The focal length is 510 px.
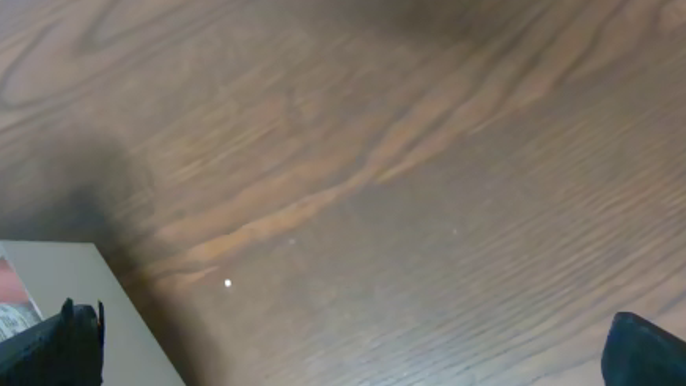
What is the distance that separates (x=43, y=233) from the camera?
0.454 metres

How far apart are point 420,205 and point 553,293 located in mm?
105

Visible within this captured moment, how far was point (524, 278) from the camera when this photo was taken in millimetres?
344

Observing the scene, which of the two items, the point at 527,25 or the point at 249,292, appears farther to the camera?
the point at 249,292

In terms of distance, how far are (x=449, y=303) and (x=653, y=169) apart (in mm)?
161

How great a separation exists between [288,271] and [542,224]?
7.28 inches

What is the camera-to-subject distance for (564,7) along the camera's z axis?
1.171ft

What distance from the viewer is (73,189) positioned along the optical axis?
452 millimetres

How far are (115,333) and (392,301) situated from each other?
0.203m

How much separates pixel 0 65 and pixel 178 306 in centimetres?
30.8

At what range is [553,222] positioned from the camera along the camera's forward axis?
1.125ft

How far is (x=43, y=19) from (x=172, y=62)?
0.159 m

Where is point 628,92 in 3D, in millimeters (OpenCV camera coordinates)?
(195, -68, 339)

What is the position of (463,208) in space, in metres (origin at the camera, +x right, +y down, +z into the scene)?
(0.085, 0.011, 0.360)

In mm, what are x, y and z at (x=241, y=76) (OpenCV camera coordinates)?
(-84, -97, 421)

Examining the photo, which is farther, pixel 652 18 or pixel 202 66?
pixel 202 66

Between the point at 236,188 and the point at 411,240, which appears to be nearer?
the point at 411,240

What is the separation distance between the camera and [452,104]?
0.371 m

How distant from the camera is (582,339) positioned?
0.330 m

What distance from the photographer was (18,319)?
0.328m

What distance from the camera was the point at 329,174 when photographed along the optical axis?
15.35 inches
